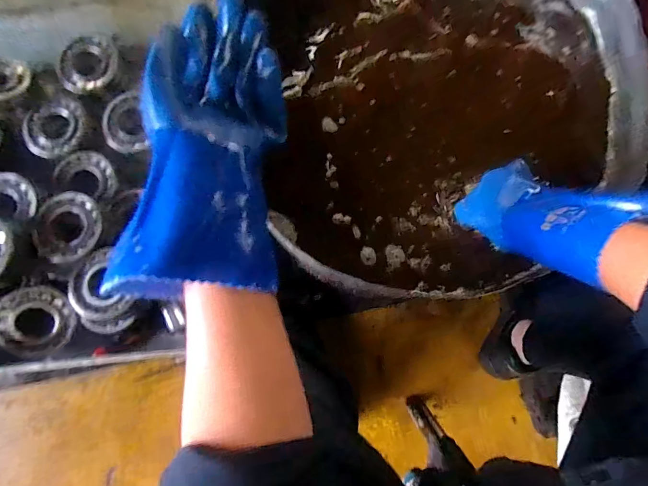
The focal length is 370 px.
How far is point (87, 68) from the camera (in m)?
0.683
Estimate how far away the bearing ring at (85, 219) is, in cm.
61.4
